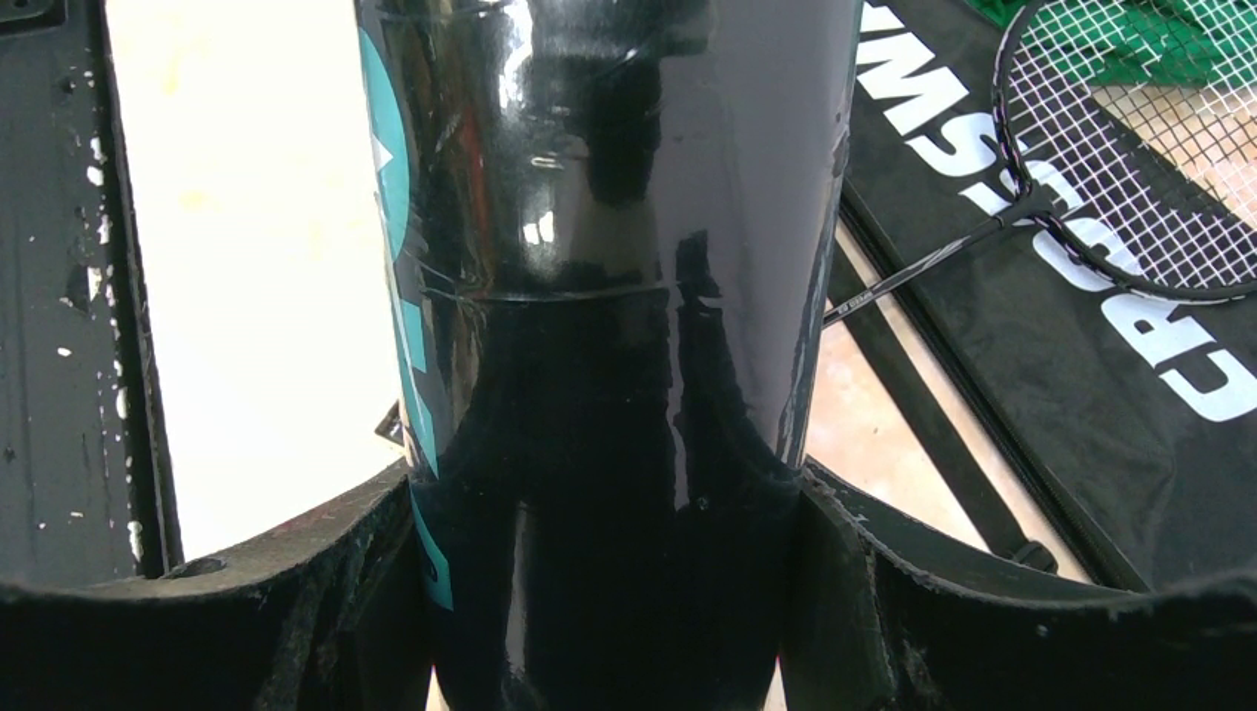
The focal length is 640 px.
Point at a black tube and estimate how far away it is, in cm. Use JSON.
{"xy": [612, 132], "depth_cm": 6.4}
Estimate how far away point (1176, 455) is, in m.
0.307
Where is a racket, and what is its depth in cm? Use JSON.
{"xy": [1145, 141], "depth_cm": 35.3}
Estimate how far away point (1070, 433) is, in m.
0.311
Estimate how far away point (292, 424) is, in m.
0.300
